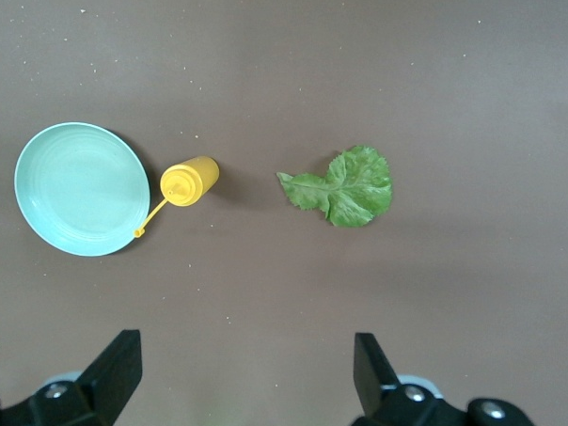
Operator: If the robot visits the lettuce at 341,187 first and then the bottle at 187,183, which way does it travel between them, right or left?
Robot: Left.
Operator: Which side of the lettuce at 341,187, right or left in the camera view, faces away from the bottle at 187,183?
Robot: Right.
